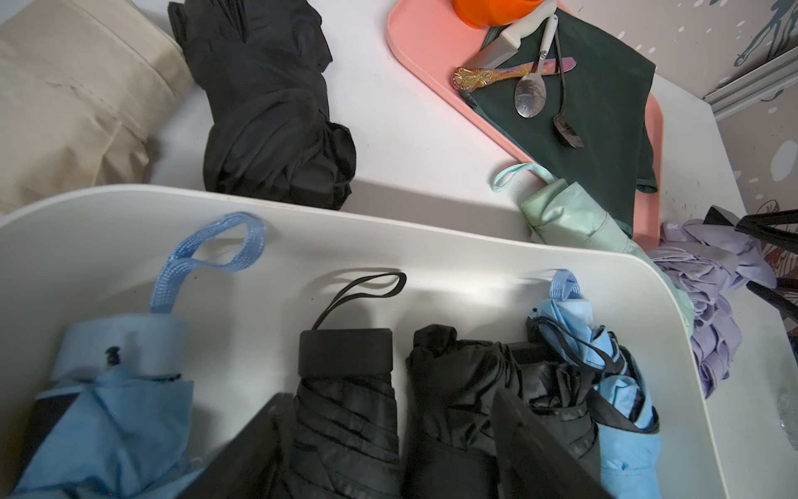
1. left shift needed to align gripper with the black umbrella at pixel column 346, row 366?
Yes.
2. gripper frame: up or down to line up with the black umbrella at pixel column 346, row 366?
Down.
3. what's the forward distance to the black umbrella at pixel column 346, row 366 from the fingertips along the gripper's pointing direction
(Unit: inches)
1.7in.
